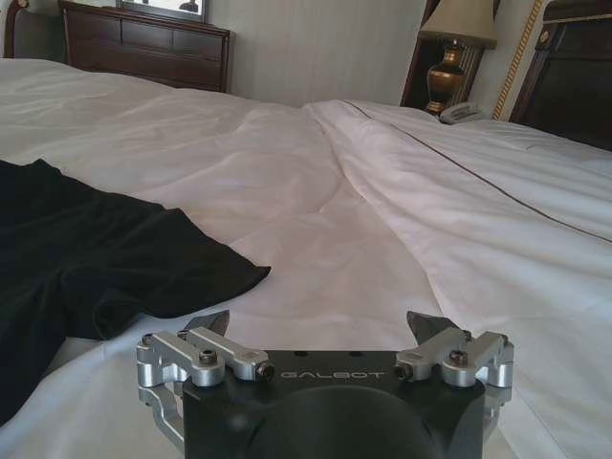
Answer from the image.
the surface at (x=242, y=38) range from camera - 309.7 cm
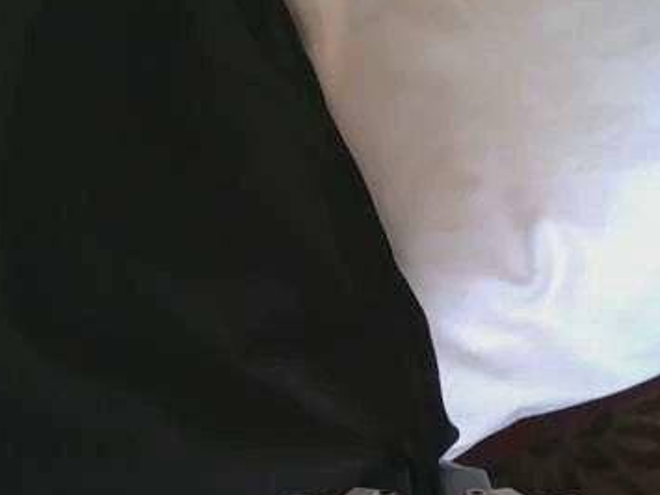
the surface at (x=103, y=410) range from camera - 29.7 cm
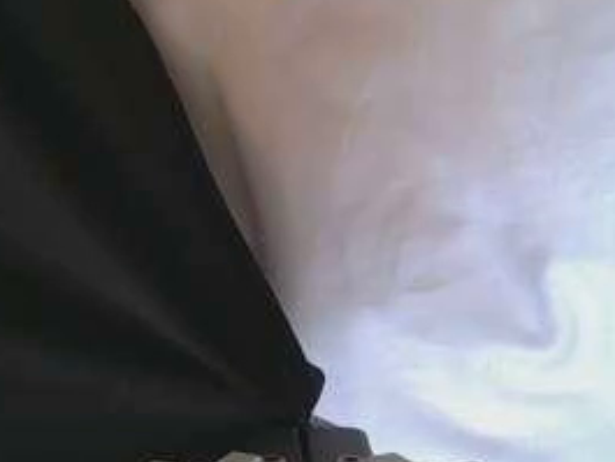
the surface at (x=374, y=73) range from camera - 26.3 cm
